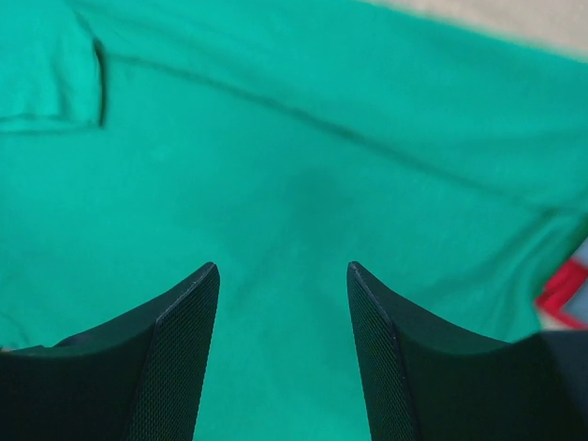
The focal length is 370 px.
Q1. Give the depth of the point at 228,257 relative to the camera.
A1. Somewhere near 28.1 centimeters.

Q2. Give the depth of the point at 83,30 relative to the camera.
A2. Somewhere near 30.1 centimeters.

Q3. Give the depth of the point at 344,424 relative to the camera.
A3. Somewhere near 26.7 centimeters.

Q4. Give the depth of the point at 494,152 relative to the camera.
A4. Somewhere near 23.6 centimeters.

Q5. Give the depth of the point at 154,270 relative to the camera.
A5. Somewhere near 29.5 centimeters.

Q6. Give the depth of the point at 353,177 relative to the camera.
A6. Somewhere near 26.0 centimeters.

